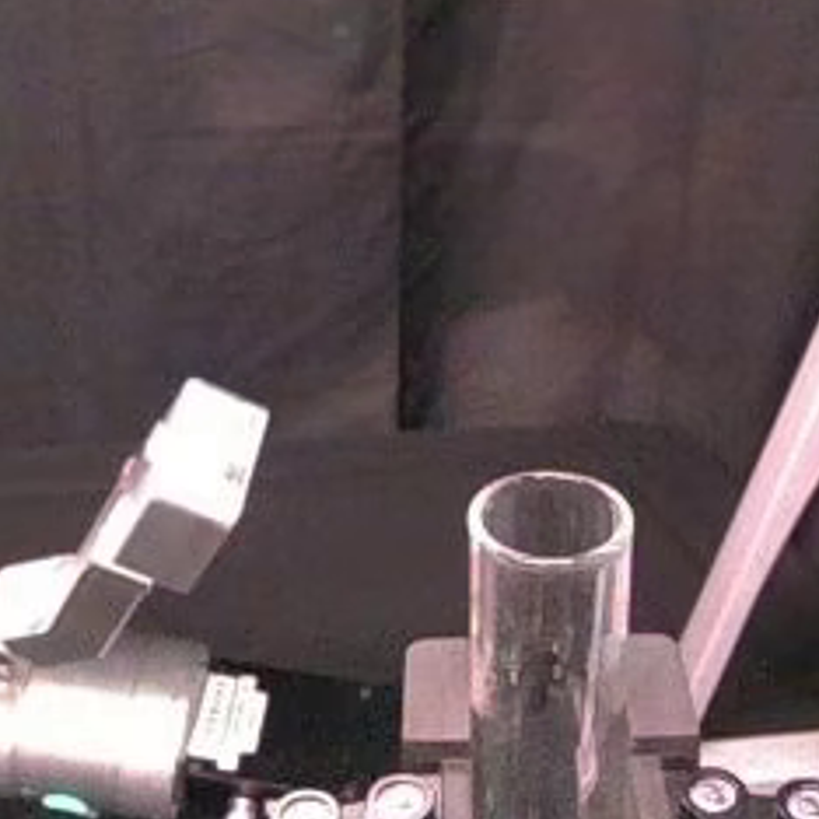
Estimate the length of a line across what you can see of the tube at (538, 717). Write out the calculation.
Real size: about 1.8 cm
Endpoints: (470, 717), (624, 717)
Size in pixels = 624 - 470 = 154 px
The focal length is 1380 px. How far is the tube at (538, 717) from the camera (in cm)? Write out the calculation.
Distance from the camera = focal length * real size / size in pixels = 1380 * 1.8 / 154 = 16.1 cm
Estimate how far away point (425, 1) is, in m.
0.82
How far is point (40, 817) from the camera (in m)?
0.56
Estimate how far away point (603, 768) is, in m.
0.16
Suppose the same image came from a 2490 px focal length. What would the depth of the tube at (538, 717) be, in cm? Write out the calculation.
Distance from the camera = focal length * real size / size in pixels = 2490 * 1.8 / 154 = 29.1 cm
